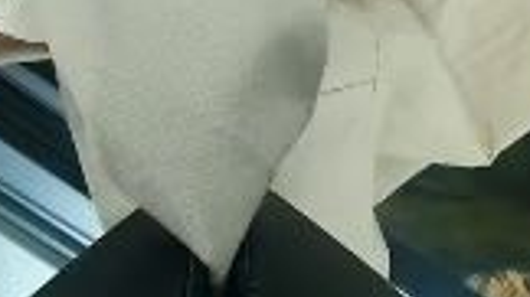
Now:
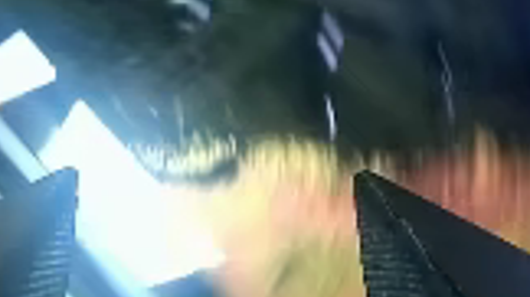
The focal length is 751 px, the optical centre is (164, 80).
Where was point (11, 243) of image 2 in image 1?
on the gripper
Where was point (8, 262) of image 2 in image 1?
on the gripper
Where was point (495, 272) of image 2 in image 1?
on the gripper
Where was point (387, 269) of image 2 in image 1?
on the gripper
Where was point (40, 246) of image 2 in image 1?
on the gripper
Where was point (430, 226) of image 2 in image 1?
on the gripper
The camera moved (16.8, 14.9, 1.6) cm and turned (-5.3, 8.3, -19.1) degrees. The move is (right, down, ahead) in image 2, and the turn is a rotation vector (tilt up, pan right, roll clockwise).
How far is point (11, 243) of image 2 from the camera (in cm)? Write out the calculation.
In image 1: it moves with the camera, so can't triangulate
Depth by eye ≈ 12.9 cm
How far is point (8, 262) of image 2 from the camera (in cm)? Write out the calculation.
In image 1: it moves with the camera, so can't triangulate
Depth by eye ≈ 12.7 cm
